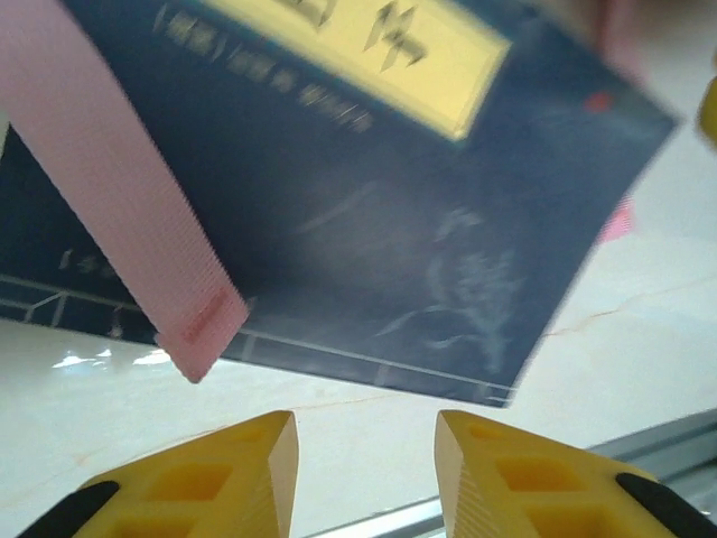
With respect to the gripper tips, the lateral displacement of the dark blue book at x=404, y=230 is 0.012 m to the right.
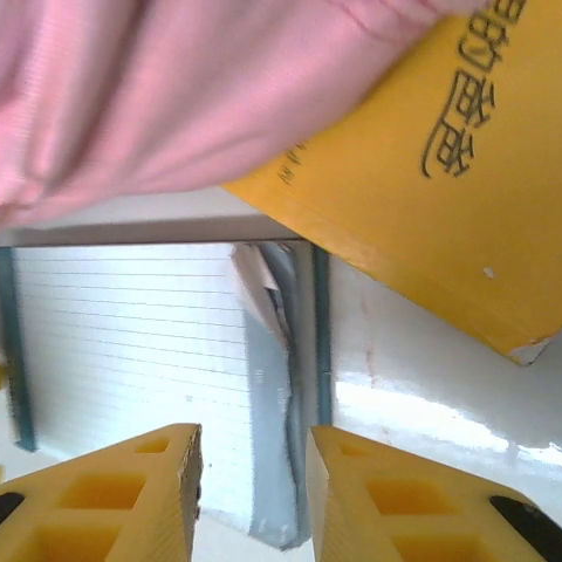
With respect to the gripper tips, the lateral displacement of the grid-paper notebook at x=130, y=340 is 0.046 m to the left.
